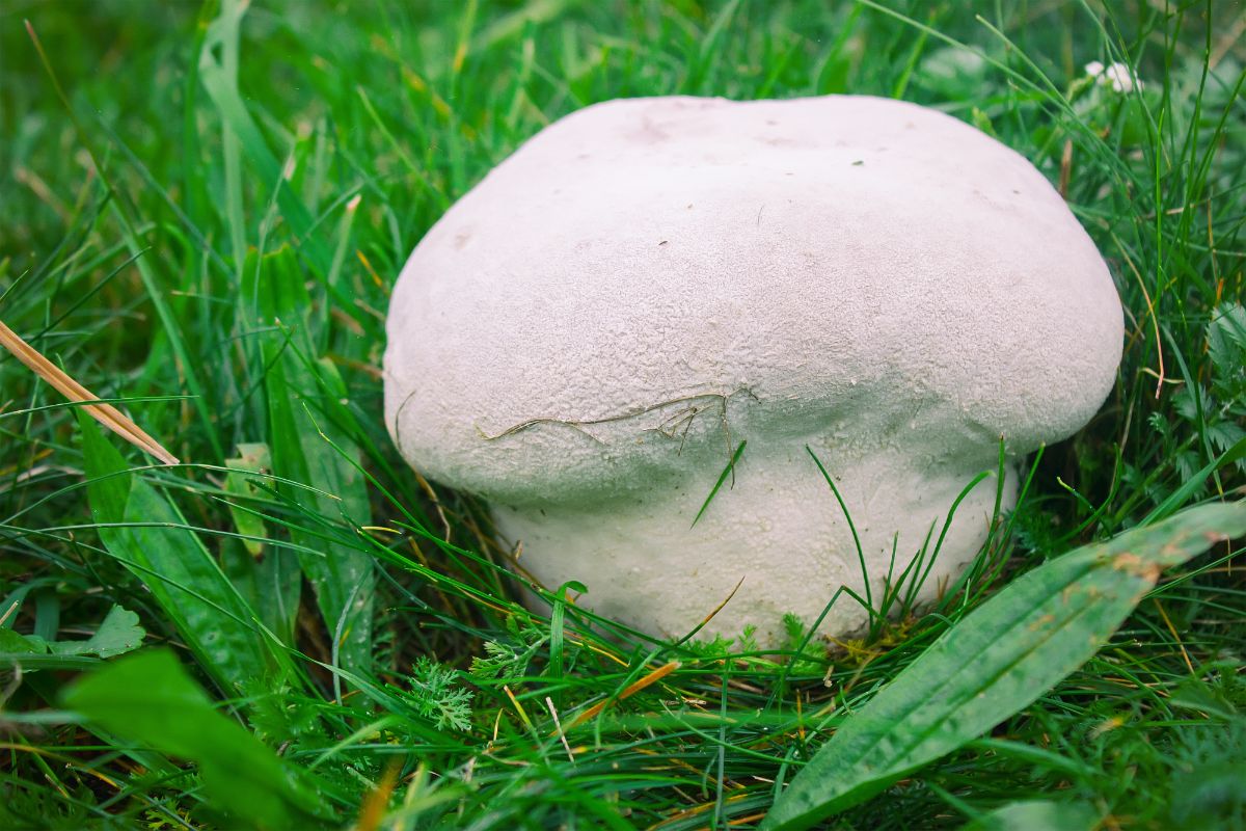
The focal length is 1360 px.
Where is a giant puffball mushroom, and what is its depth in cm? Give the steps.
Location: (749, 345)
Edge pixels: (385, 385), (1117, 316)
Size in the image = √((1117 − 385)² + (385 − 316)²) = 735 px
Actual size ≈ 16.0 cm
Depth = focal length × actual size ÷ size in the image = 1360 × 16.0 ÷ 735 = 29.6 cm
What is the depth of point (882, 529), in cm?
30.7
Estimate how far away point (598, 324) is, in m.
0.282
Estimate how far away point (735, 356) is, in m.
0.280
